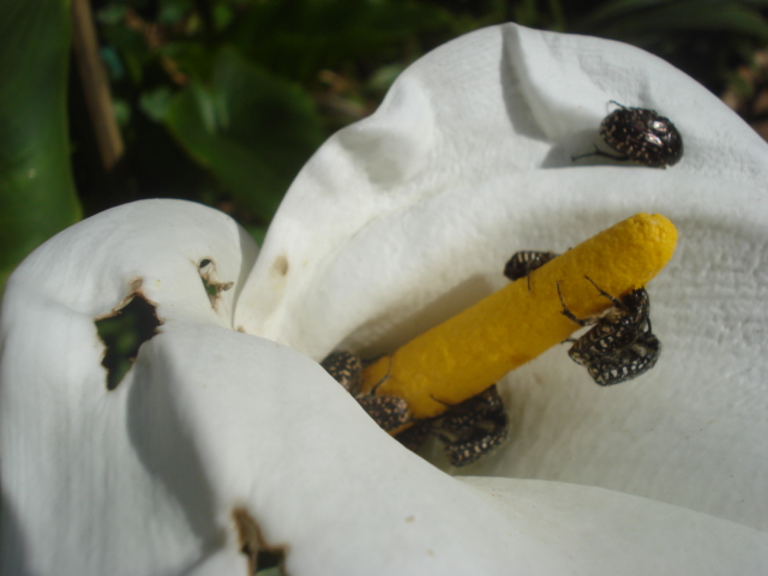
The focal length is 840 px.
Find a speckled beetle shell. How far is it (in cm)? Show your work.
Position in the image: (642, 136)
Endpoints: (603, 120), (682, 153)
Size in pixels = √((682 - 603)² + (153 - 120)²) = 86 px
Actual size ≈ 1.1 cm
Depth = focal length × actual size / size in pixels = 840 × 1.1 / 86 = 10.7 cm
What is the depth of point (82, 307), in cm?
8.7
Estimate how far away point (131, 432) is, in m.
0.080
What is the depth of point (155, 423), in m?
0.080
